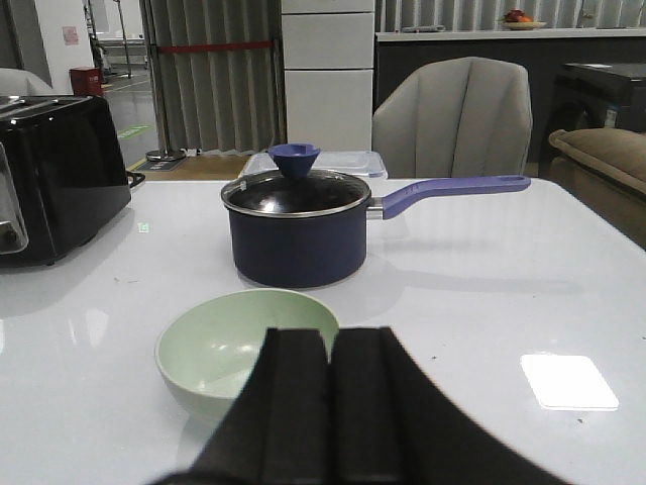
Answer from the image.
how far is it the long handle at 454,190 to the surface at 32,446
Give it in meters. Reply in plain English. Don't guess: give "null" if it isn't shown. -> About 0.478 m apart.
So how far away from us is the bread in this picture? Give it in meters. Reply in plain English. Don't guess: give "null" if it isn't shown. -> null
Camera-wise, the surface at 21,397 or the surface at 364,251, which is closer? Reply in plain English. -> The surface at 21,397 is in front.
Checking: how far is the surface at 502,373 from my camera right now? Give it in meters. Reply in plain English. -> 0.415 m from the camera.
